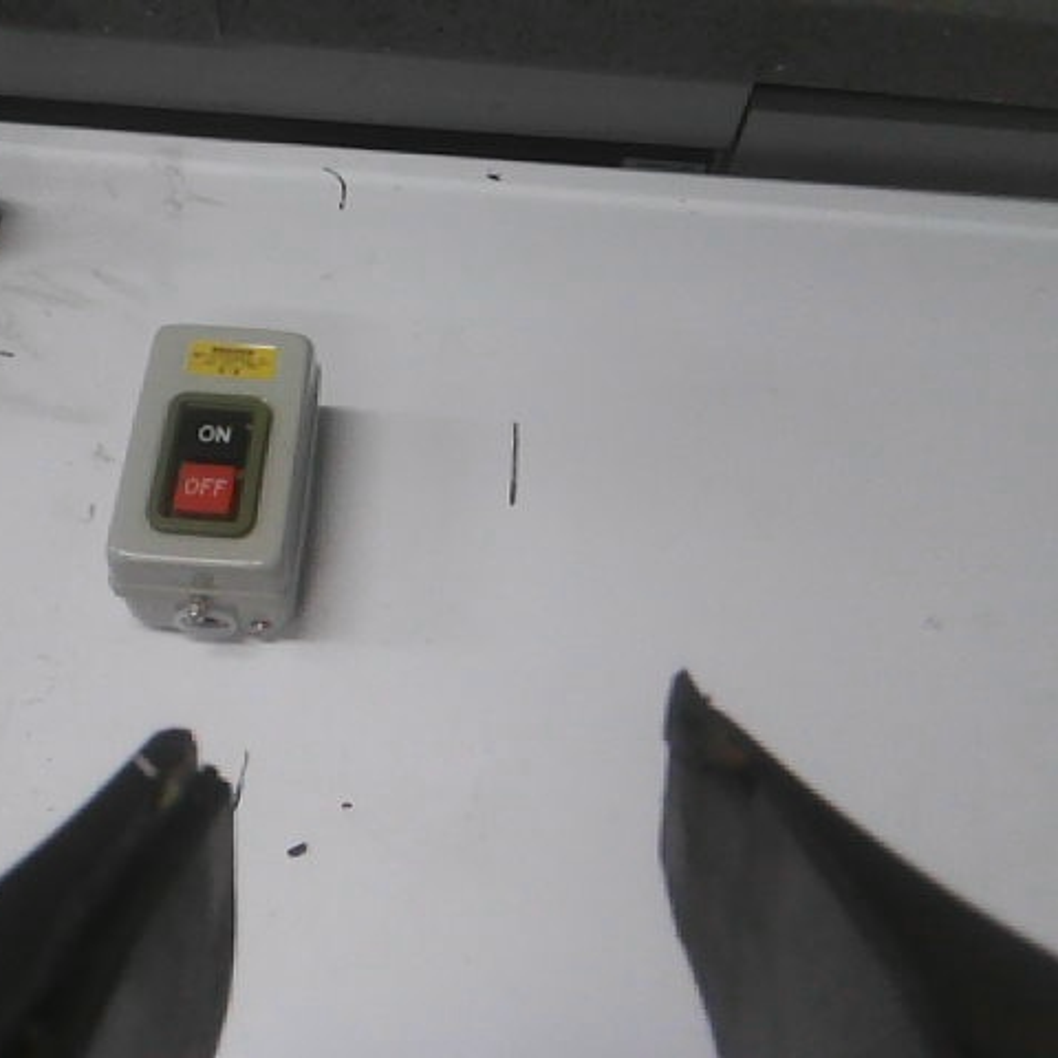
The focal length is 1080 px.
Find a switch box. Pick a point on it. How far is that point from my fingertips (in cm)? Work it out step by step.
Where the fingertips would meet: at (446, 801), depth ~ 11.7 cm
Switch box: at (208, 534), depth ~ 33.1 cm
Forward = object depth - fingertip depth = 33.1 - 11.7 = 21.4 cm
Right of the fingertips ~ -6.7 cm
Down from the fingertips ~ -2.2 cm
Distance = sqrt(forward**2 + right**2 + down**2) = sqrt(21.4**2 + (-6.7)**2 + (-2.2)**2) = 22.5 cm
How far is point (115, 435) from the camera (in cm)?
41.1
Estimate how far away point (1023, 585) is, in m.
0.392
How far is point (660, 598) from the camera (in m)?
0.385
